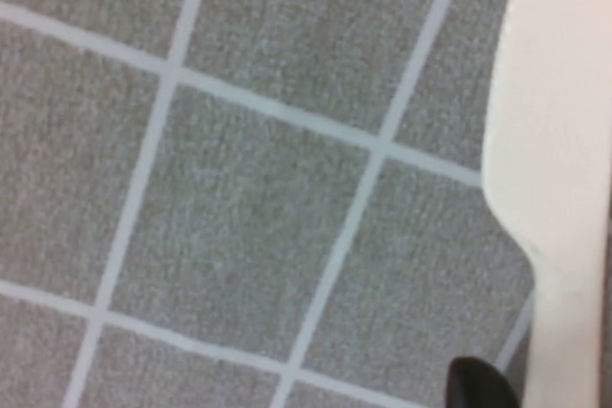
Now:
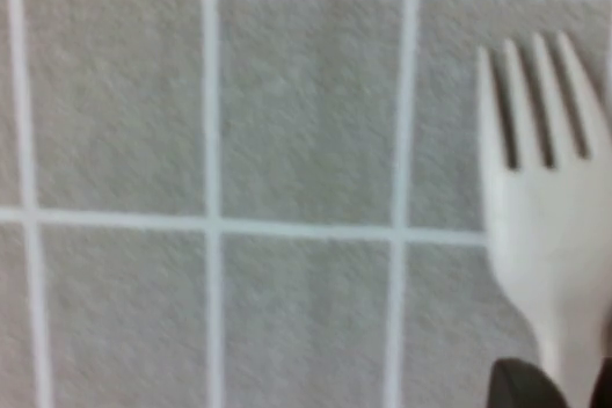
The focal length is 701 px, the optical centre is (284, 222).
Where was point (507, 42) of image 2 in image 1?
out of view
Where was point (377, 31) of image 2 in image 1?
out of view
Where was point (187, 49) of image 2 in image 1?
out of view
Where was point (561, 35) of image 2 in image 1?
out of view
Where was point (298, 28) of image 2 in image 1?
out of view
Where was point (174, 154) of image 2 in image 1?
out of view
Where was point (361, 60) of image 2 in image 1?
out of view
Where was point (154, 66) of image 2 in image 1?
out of view
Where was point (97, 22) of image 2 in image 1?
out of view
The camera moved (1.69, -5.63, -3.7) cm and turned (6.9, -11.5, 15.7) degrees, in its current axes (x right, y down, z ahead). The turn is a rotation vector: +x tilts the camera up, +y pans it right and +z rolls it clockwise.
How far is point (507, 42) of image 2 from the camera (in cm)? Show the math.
In image 1: out of view, so can't triangulate
Estimated depth ≈ 13.5 cm
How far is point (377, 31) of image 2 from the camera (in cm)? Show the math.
In image 1: out of view, so can't triangulate
Estimated depth ≈ 13.7 cm
